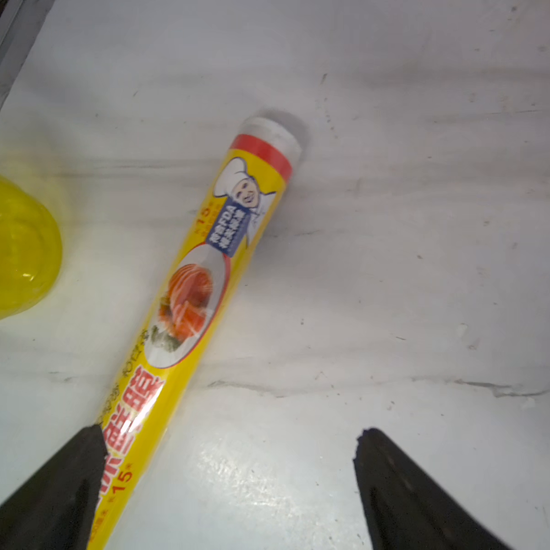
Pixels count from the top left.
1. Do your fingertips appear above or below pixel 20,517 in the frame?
above
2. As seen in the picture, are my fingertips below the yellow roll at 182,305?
yes
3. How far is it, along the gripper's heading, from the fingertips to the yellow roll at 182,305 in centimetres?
7.9 cm
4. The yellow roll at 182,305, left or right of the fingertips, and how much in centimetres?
left 2.9 cm
